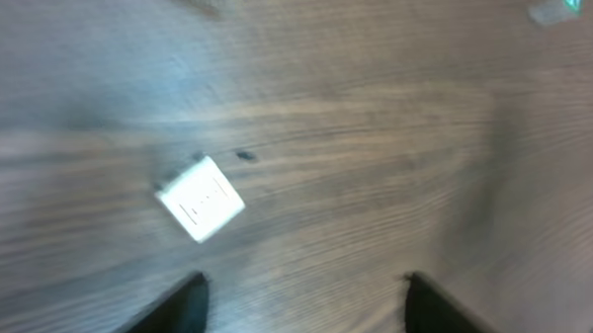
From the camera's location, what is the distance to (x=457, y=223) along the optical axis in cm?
28.9

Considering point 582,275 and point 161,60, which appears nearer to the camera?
point 161,60

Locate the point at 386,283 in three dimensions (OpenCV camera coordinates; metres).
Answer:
(0.070, 0.091, 0.252)

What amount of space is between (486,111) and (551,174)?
13.8 cm

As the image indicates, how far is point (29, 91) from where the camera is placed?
0.487 feet

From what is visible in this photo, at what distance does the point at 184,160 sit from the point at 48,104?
0.065 metres

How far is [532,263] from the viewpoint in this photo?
0.351m

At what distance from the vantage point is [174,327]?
0.066m

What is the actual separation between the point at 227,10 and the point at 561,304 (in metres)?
0.478

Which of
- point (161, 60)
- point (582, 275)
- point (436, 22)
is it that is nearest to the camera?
point (161, 60)

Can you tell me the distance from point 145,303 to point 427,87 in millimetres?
248

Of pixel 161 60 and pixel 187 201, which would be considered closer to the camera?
pixel 187 201

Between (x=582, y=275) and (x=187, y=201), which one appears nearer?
(x=187, y=201)

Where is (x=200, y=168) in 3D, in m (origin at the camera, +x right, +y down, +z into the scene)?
(-0.045, 0.001, 0.154)

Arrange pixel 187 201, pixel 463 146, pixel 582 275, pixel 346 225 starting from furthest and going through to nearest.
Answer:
1. pixel 582 275
2. pixel 463 146
3. pixel 346 225
4. pixel 187 201

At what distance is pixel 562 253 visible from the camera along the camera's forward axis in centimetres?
37.9

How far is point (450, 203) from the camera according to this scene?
0.283 meters

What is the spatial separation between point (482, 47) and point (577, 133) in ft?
0.654

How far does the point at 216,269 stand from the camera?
0.191m

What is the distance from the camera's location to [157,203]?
174mm

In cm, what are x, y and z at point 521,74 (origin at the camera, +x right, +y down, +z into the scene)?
(22.5, -9.2, 32.5)

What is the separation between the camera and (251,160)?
0.198m
